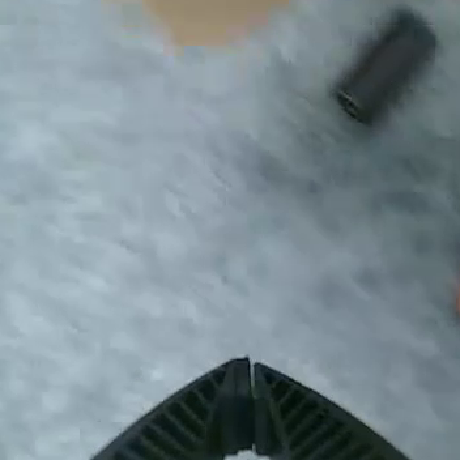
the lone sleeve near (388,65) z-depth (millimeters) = 193
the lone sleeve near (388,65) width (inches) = 0.8
